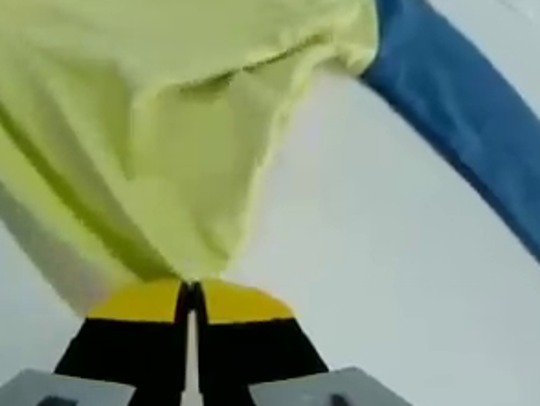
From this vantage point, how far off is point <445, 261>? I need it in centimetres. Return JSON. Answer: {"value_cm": 20}
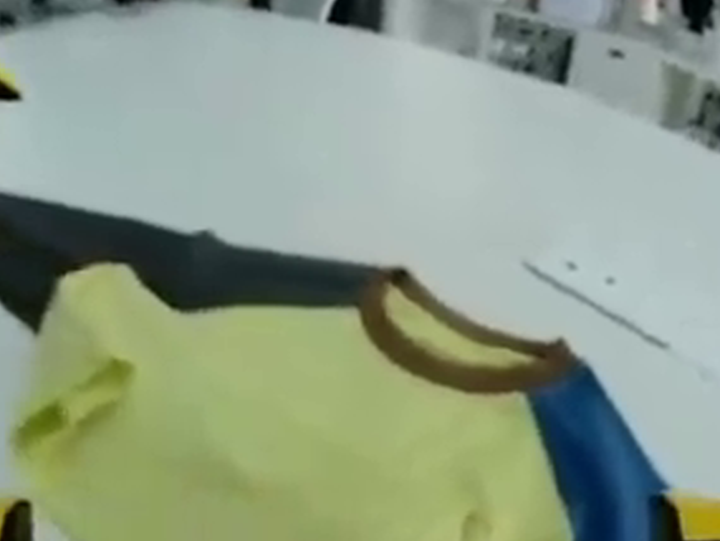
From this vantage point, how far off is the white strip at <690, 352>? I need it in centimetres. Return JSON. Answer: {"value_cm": 33}
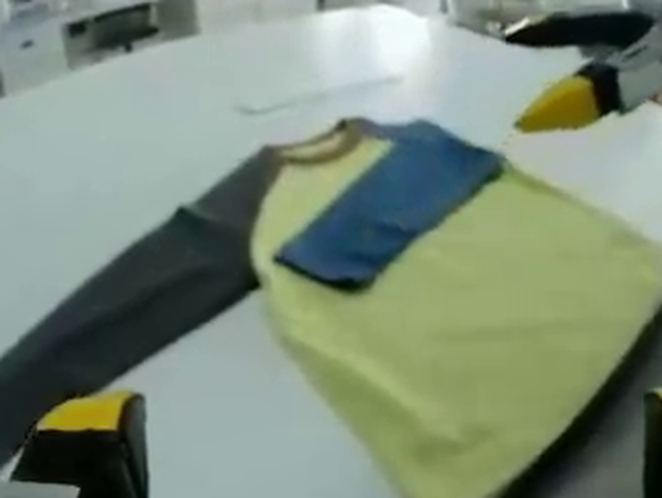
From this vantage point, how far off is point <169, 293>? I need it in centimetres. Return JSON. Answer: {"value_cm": 36}
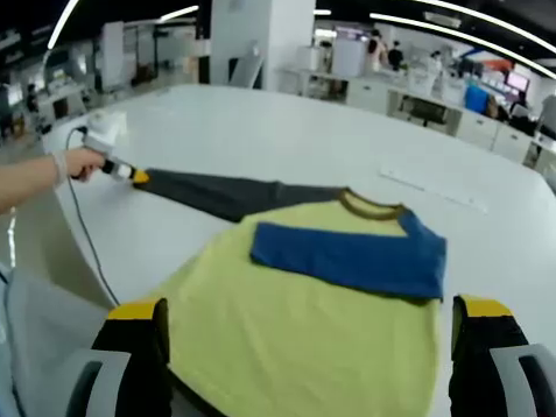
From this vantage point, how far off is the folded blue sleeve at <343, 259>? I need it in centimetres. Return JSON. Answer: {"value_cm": 35}
